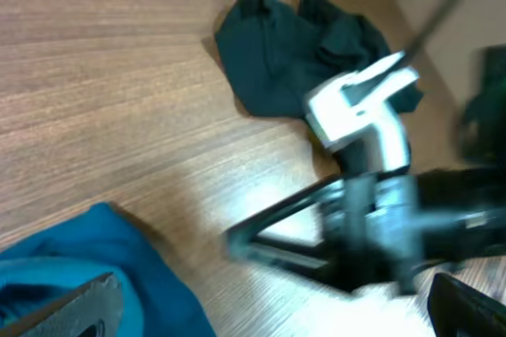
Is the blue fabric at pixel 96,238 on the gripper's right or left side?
left
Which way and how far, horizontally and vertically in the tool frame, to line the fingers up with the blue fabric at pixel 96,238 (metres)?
left: 0.120 m / down: 0.057 m
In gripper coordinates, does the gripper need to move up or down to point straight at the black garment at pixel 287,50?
up
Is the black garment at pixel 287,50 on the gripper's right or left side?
right
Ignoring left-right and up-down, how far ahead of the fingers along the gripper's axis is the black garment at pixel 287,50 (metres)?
around 0.328 m
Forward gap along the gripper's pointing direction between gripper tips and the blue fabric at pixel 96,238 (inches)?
around 3.9 in
